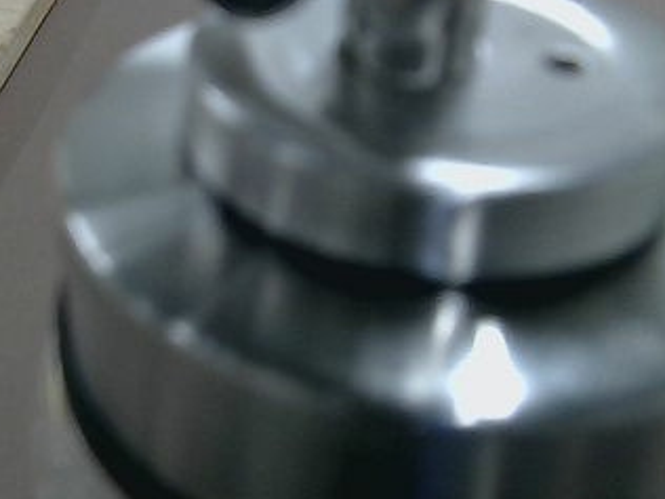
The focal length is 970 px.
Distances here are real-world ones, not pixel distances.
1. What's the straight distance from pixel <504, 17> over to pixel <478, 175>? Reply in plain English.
The segment joining pixel <504, 17> and pixel <478, 175> has a length of 6.7 centimeters.
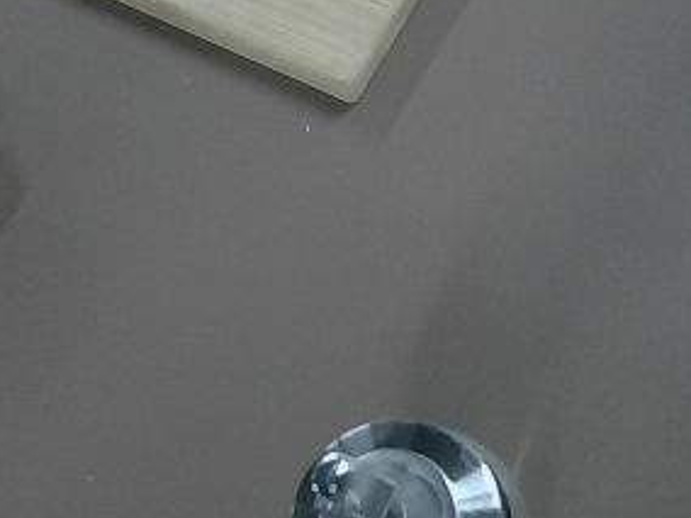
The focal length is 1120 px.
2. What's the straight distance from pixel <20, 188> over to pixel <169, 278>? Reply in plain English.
The segment joining pixel <20, 188> and pixel <169, 278> has a length of 8.1 centimeters.
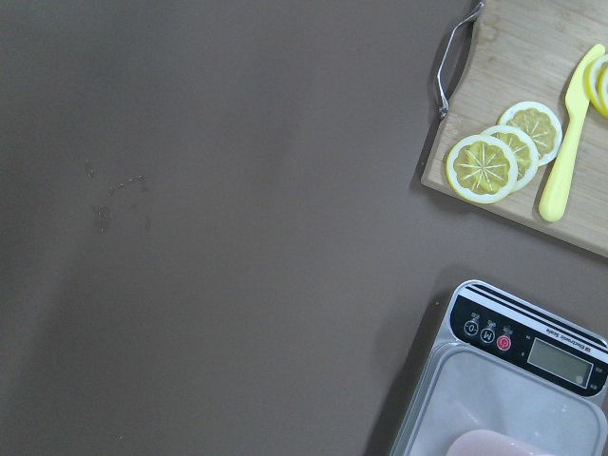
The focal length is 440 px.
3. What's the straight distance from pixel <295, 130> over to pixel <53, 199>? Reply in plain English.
The segment joining pixel <295, 130> and pixel <53, 199> has a length of 20.8 centimeters.
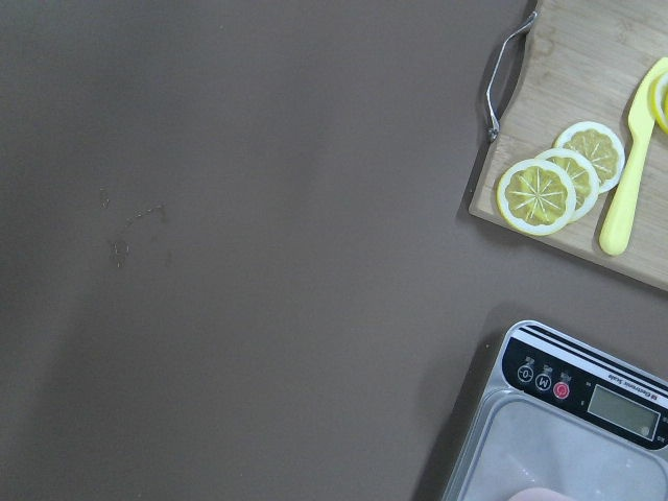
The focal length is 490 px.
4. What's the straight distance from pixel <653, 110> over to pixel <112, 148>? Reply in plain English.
The segment joining pixel <653, 110> and pixel <112, 148> has a length of 42.5 centimeters.
